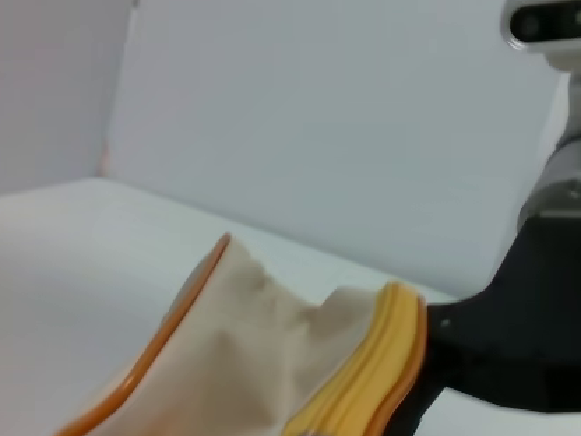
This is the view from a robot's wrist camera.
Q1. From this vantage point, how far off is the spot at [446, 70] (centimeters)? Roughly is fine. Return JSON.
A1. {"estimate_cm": 79}

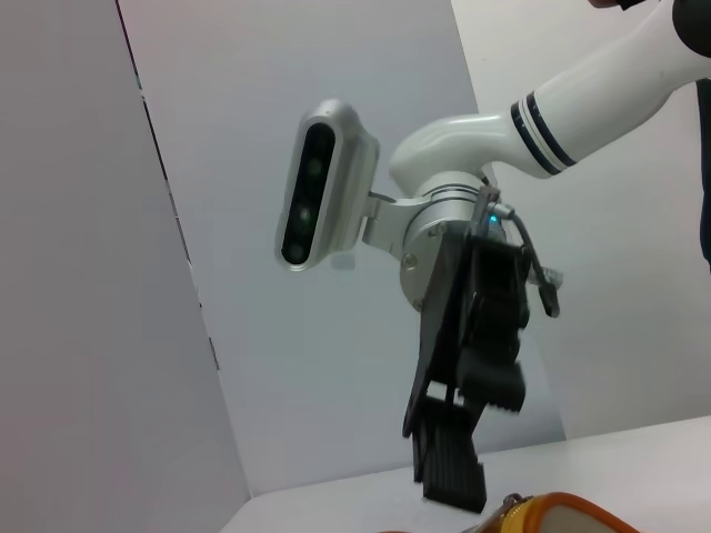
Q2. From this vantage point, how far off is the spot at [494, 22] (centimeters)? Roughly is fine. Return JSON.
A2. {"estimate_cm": 135}

